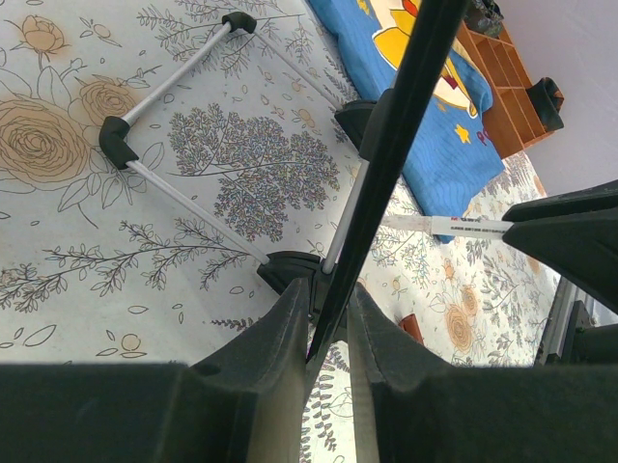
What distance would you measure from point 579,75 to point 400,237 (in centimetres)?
59.3

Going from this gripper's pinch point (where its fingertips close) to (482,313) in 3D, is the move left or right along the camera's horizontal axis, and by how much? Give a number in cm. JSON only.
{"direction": "right", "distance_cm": 16.2}

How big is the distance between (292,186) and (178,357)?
0.131 m

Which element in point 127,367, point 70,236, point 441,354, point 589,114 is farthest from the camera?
point 589,114

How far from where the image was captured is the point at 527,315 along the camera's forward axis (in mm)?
470

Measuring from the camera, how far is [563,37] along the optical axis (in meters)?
0.685

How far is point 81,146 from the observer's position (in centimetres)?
19.3

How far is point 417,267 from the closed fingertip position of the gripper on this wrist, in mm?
213

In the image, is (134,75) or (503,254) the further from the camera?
(503,254)

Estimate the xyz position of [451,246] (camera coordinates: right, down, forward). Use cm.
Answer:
(14.0, 1.5, 39.8)

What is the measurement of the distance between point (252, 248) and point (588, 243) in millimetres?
170

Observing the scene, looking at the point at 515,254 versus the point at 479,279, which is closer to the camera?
the point at 479,279

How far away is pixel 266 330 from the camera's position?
9.5 centimetres

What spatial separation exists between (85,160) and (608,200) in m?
0.243

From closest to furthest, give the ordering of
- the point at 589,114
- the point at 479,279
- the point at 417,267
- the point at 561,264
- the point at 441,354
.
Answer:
the point at 561,264
the point at 441,354
the point at 417,267
the point at 479,279
the point at 589,114

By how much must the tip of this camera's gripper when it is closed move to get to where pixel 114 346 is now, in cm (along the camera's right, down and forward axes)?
(-8.6, 2.7, 2.3)

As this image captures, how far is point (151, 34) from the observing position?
0.242 metres

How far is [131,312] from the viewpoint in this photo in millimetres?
182

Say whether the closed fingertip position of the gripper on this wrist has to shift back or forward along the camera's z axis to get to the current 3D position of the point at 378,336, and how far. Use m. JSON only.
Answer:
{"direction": "back", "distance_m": 0.058}

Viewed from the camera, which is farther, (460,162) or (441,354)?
(460,162)

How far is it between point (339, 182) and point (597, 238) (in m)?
0.174

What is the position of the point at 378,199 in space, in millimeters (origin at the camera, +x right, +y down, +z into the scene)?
(14, -6, 81)

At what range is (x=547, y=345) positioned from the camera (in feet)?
1.575

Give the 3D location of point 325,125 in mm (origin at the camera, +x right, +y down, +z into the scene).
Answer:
(14, -83, 325)

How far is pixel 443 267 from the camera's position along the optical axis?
0.375m

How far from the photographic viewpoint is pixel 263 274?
0.755 feet

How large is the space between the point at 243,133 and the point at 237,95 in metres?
0.029
